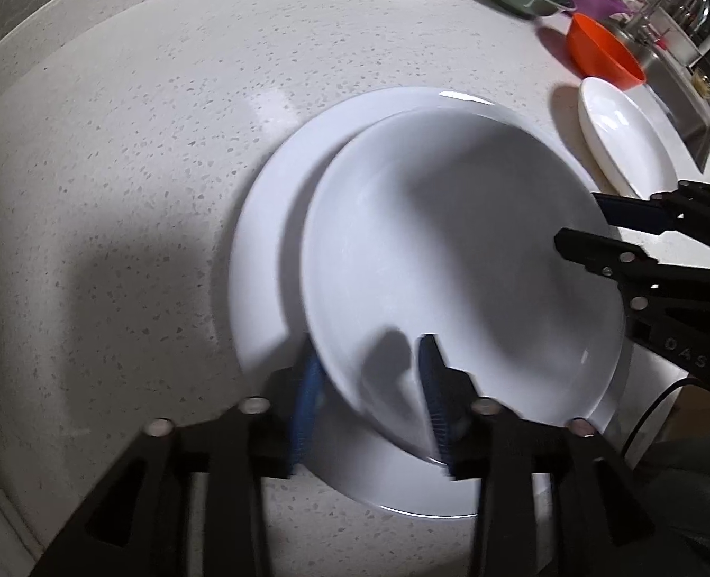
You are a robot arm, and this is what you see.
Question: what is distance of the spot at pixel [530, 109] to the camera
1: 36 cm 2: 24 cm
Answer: 2

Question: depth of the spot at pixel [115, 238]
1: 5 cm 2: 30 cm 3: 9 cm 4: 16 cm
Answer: 4

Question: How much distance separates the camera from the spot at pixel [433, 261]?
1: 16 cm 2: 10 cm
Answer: 1

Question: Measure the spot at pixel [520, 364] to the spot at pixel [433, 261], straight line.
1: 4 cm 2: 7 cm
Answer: 2

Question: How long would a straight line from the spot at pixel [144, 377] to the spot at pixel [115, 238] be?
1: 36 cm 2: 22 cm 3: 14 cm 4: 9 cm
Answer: 4

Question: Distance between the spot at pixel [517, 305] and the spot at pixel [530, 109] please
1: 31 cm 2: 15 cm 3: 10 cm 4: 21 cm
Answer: 4

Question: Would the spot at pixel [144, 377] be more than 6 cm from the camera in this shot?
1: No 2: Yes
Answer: 2

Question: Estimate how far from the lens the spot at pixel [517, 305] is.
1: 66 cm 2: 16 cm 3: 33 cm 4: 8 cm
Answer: 2

